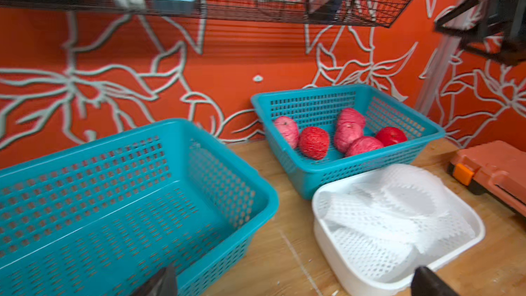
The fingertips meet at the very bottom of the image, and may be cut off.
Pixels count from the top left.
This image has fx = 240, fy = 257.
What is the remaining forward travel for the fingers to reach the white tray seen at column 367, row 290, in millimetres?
111
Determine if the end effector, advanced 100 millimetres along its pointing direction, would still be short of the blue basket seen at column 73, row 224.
yes
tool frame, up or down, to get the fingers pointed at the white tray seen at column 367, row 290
down
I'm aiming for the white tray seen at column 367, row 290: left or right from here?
right
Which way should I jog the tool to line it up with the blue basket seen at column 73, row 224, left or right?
left
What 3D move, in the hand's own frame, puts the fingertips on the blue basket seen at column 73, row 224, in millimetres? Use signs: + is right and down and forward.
(-315, 156, 188)
